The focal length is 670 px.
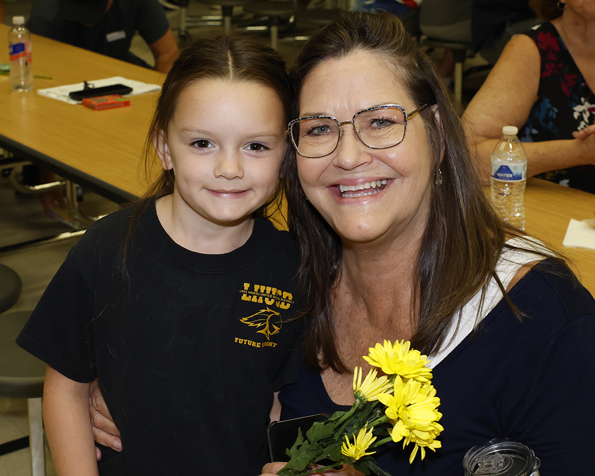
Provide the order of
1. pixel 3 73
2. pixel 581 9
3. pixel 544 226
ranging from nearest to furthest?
pixel 544 226 < pixel 581 9 < pixel 3 73

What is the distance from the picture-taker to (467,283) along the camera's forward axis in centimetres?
132

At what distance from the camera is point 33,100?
3232 millimetres

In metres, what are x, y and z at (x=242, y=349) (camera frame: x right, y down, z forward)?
(-0.12, 0.25, 1.50)

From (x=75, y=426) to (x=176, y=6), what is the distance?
876 cm

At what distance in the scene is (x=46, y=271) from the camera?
383 centimetres

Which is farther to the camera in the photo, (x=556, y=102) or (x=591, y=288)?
(x=556, y=102)

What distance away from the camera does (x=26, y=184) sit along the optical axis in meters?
4.59

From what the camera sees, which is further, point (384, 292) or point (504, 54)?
point (504, 54)

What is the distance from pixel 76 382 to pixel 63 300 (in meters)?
0.20

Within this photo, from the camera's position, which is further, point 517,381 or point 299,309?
point 299,309

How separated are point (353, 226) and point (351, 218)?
2 cm

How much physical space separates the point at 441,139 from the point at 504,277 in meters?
0.32

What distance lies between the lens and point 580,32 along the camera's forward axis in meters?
2.55

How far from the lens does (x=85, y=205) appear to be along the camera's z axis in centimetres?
450

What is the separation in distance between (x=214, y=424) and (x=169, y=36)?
3.77 metres

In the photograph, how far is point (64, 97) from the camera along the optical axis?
10.8 feet

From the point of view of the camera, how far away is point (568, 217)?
2.13m

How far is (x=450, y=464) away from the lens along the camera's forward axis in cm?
132

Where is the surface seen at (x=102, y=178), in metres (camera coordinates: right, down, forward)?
(-0.69, -0.21, 2.37)

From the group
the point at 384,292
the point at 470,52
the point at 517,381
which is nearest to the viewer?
the point at 517,381

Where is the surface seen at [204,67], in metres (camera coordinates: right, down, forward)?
(-0.20, -0.37, 1.48)

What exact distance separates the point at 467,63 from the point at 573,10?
5253 mm
